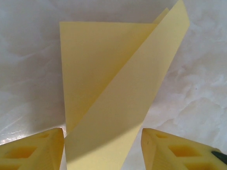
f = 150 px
Give the lateral move that would center the gripper on the folded paper @ (110,100). 0.4 centimetres to the right.
